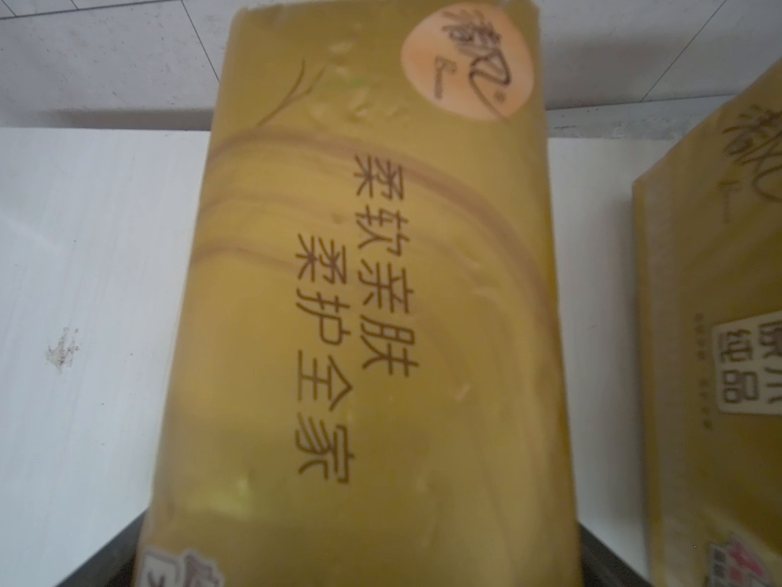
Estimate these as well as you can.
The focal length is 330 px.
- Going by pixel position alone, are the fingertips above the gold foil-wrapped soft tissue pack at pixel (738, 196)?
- No
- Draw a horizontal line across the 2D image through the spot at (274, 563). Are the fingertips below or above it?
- Above
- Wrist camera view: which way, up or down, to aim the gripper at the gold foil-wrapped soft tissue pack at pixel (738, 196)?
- Up
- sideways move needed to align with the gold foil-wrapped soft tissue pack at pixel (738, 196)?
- 106 millimeters right
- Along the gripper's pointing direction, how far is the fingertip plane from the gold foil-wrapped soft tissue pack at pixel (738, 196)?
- 33 millimeters
